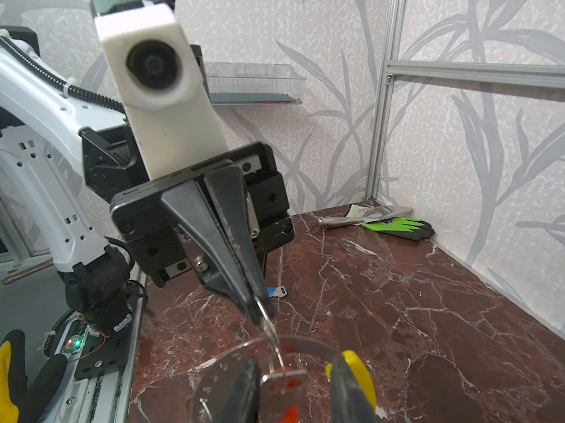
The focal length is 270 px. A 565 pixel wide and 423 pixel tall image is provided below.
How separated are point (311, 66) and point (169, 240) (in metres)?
0.716

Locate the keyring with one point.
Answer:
(294,341)

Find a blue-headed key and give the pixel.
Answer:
(275, 292)

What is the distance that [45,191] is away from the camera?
37.9 cm

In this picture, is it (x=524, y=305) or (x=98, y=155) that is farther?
(x=524, y=305)

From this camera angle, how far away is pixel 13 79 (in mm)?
274

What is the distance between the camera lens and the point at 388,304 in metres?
0.533

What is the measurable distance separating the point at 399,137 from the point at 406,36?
0.832 feet

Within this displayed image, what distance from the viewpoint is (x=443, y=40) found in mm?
631

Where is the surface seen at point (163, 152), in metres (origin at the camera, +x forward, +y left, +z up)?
(0.157, 0.068, 0.032)

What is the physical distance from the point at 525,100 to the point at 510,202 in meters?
0.187

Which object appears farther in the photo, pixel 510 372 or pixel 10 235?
pixel 10 235

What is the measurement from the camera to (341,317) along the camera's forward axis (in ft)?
1.680

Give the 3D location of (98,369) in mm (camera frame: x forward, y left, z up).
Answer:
(433, 290, -234)

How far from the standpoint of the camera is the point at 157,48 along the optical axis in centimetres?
11.2

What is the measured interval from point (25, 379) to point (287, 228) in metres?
0.486

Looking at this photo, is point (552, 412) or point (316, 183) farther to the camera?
point (316, 183)

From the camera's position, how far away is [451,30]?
0.607 m

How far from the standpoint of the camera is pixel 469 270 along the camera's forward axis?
2.013 ft
